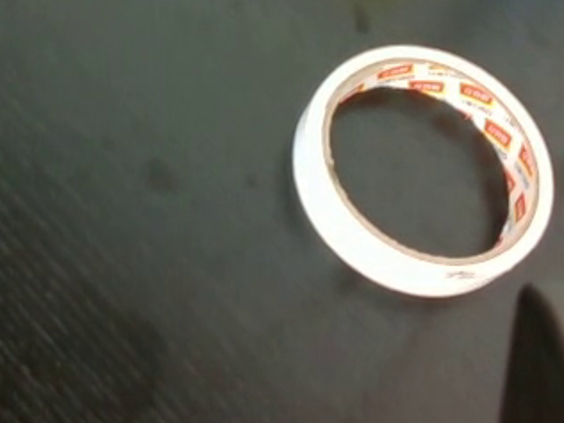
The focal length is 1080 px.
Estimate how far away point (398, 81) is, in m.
0.403
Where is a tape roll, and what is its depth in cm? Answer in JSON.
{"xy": [432, 74], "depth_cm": 39.9}
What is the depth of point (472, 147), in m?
0.401
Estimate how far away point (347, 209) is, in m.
0.358
